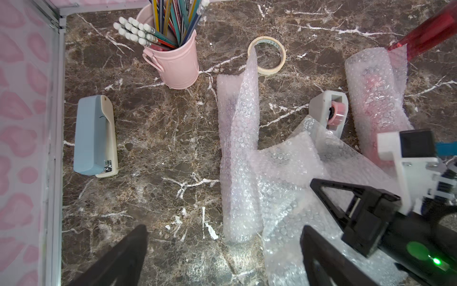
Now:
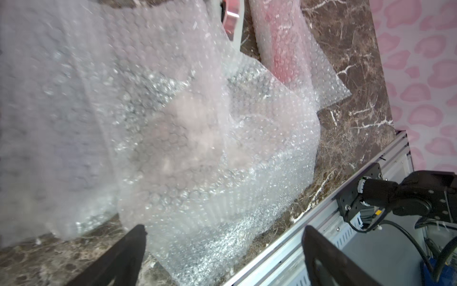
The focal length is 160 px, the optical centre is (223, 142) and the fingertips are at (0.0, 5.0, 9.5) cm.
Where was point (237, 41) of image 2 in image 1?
[340, 130]
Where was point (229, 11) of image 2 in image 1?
[337, 113]
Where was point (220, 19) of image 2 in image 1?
[327, 119]
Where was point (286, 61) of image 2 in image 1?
[383, 146]
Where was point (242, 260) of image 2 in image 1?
out of view
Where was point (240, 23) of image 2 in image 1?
[343, 120]
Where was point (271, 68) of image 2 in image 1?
[368, 149]
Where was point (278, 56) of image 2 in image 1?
[376, 143]
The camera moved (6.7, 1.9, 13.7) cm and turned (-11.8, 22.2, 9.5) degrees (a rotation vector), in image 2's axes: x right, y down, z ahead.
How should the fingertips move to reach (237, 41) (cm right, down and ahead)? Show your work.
Same point in image 1: (340, 130)
Lens distortion: small, but non-square pixels can throw off triangulation
Depth ≈ 24.5 cm
Right of the camera ≈ 2.3 cm
Down from the camera ≈ -14.6 cm
From the fingertips = (right, down, depth) − fingertips = (2.3, -14.6, 24.5) − (0.0, 5.0, 9.5) = (2.3, -19.6, 15.0) cm
Between the fingers? no
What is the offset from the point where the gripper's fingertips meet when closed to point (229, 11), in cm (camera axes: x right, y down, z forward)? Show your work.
Same point in image 1: (337, 113)
Lens distortion: small, but non-square pixels can throw off triangulation
Depth ≈ 21.4 cm
Right of the camera ≈ 0.9 cm
Down from the camera ≈ -16.5 cm
From the fingertips = (right, down, depth) − fingertips = (0.9, -16.5, 21.4) − (0.0, 5.0, 9.5) = (0.9, -21.5, 11.9) cm
Between the fingers? no
